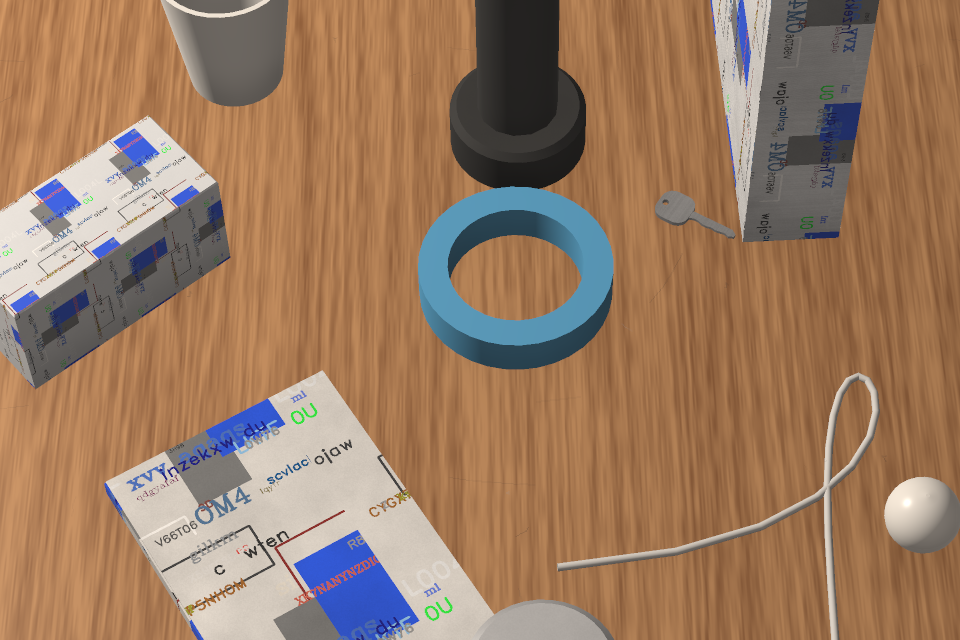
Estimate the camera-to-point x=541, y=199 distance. ~143 centimeters
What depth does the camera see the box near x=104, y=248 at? ~136 centimeters
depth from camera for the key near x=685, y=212 ~145 centimeters
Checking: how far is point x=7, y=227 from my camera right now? ~136 centimeters
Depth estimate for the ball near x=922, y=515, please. ~129 centimeters
